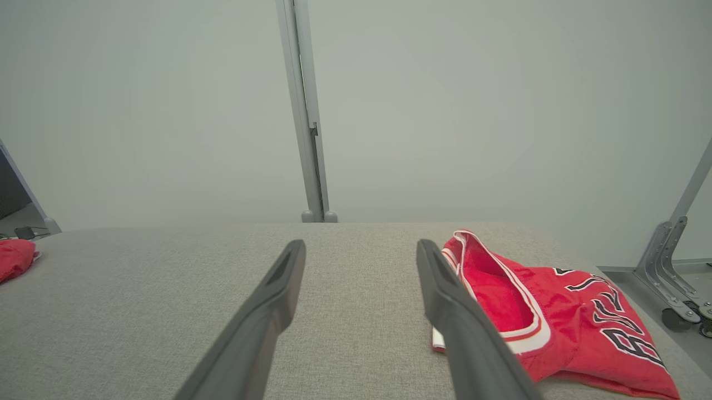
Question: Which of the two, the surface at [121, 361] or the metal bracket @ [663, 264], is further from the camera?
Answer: the metal bracket @ [663, 264]

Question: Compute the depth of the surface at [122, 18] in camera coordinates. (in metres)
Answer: approx. 0.639 m

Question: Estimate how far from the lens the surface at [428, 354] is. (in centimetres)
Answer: approx. 26.4 cm

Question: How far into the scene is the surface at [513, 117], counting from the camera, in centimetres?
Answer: approx. 65.2 cm

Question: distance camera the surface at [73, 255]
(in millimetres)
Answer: approx. 459 mm

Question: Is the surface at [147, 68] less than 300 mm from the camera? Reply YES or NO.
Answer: NO

